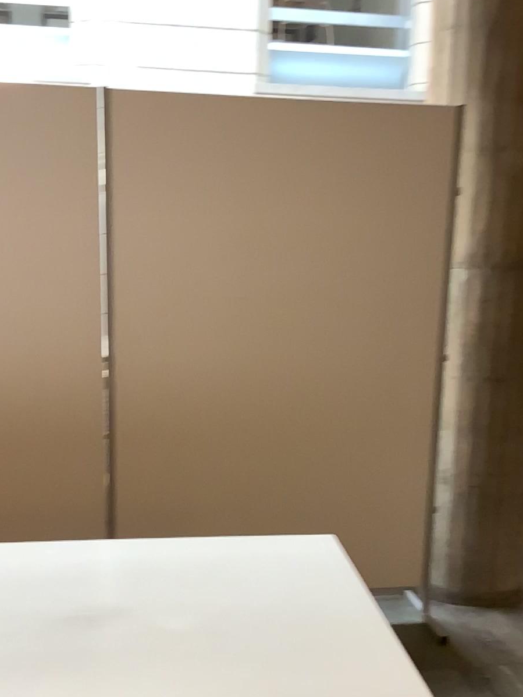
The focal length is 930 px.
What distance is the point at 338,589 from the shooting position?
2.09 metres

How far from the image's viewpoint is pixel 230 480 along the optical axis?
3378mm

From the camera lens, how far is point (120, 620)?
1.88 meters

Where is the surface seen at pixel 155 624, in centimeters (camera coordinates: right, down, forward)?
(-22, 56, 187)

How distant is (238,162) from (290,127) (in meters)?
0.22

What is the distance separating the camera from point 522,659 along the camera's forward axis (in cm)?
324

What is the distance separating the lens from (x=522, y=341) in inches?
141

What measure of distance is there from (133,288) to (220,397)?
0.49 metres

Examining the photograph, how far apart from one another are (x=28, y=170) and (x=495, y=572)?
237cm

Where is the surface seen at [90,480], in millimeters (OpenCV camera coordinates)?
(-609, 471, 3288)

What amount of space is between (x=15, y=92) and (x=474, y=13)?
165cm

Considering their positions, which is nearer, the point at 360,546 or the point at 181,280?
the point at 181,280

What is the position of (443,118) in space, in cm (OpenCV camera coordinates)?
(64, -81, 332)

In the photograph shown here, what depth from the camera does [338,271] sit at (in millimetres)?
3323

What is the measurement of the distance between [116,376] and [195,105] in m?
0.95

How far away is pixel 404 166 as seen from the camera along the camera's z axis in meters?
3.31

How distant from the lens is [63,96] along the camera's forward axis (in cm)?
306

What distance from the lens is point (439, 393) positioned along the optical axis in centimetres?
355

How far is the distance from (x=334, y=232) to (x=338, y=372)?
50 cm
